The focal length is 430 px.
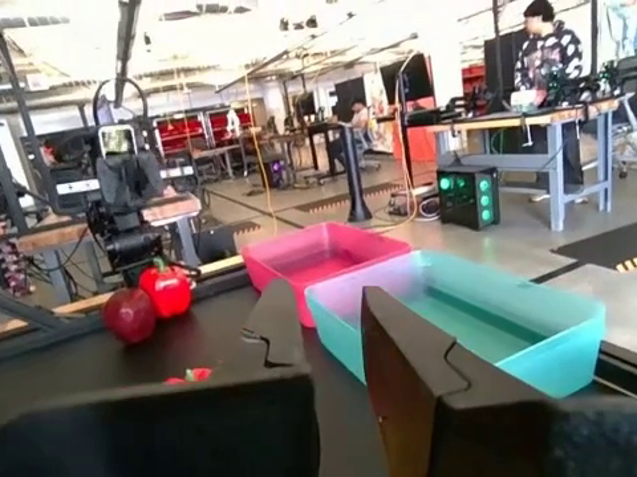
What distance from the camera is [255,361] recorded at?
66 mm

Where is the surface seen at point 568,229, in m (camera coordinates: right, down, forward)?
(1.776, -0.061, 3.103)

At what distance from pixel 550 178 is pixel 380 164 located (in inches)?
84.51

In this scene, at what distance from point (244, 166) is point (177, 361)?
14.632ft

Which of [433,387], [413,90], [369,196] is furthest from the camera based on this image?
[369,196]

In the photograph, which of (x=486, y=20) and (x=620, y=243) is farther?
(x=486, y=20)

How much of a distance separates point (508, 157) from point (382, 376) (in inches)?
142.97

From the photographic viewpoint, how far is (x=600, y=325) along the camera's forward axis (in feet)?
1.176

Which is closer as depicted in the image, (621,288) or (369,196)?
(621,288)

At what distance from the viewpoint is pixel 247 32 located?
14.073ft

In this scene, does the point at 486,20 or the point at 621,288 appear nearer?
the point at 621,288

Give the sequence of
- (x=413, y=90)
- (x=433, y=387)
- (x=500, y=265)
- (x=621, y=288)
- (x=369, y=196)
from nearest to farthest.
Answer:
(x=433, y=387), (x=621, y=288), (x=500, y=265), (x=413, y=90), (x=369, y=196)

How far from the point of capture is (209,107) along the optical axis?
457.5 cm

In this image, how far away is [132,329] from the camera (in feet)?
1.931

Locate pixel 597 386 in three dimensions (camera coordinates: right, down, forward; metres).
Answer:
(0.238, 0.126, 0.371)

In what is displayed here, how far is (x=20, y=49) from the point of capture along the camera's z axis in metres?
3.678

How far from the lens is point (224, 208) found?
4.300 m

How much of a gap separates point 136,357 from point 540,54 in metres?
3.231

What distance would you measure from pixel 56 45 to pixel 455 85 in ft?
11.595

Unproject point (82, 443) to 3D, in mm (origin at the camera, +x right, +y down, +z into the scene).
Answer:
(-23, 20, 40)

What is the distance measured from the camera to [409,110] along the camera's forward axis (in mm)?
4105

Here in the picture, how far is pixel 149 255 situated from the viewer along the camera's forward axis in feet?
2.294

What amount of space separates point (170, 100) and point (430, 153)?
2.743 m
